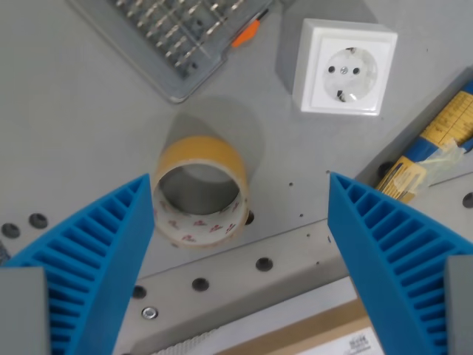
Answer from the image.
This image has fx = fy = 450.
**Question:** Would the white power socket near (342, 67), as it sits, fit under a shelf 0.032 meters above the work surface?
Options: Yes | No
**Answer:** No

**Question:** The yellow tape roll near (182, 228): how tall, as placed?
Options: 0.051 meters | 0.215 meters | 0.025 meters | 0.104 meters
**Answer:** 0.051 meters

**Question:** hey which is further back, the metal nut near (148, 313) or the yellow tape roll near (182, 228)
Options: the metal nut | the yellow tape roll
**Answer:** the metal nut

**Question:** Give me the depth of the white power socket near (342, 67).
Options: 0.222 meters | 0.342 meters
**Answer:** 0.342 meters

